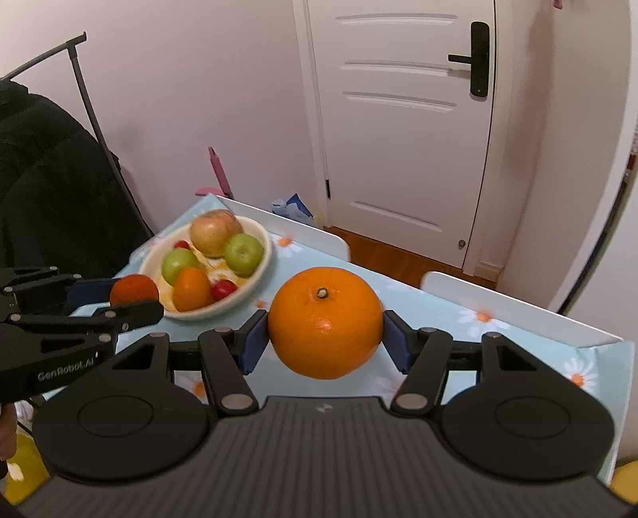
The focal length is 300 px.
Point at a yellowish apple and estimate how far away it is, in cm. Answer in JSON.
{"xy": [215, 233], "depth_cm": 38.8}
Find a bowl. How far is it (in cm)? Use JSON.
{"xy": [261, 265], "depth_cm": 36.0}
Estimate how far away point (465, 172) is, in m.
1.058
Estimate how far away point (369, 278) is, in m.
0.368
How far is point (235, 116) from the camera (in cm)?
100.6
